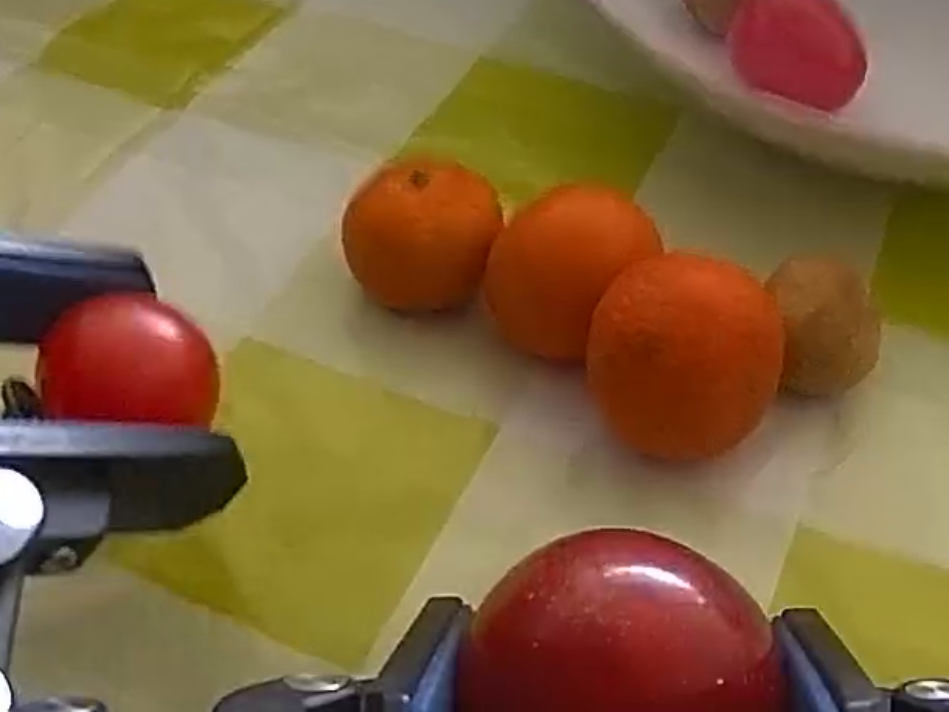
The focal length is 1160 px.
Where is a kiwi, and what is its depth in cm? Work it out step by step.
Pixel: (828, 325)
Opposite edges: (817, 257), (836, 397)
Span in pixels = sqrt((836 - 817)^2 + (397 - 257)^2) = 141 px
Physical span ≈ 2.6 cm
Depth = focal length * physical span / span in pixels = 1160 * 2.6 / 141 = 21.4 cm
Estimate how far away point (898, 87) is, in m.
0.288
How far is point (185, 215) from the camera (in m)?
0.243
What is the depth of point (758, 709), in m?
0.122
